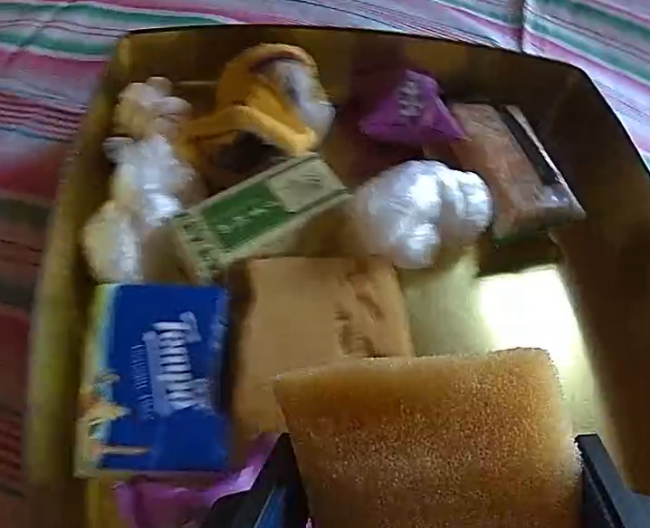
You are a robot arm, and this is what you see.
How far into the scene is the point at (x=634, y=390), counting from the camera in centimetres? -> 23.7
Can you estimate how far the point at (x=52, y=244) is from the point at (x=634, y=390) in centimetres? -> 26.4
What's nearer the camera in this picture, the point at (x=3, y=37) or the point at (x=119, y=370)? -> point at (x=119, y=370)
